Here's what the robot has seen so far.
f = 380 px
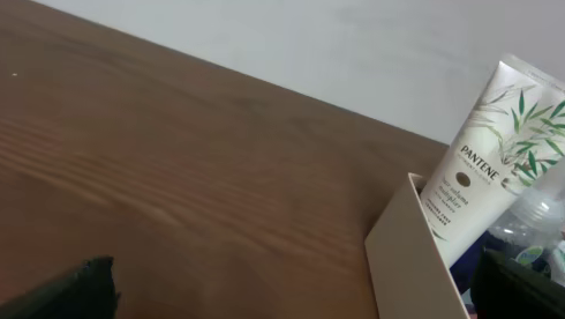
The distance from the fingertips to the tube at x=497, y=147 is 8 inches.
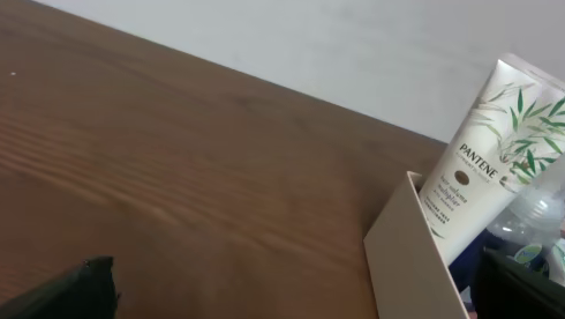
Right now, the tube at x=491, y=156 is 8 inches from the gripper tips.
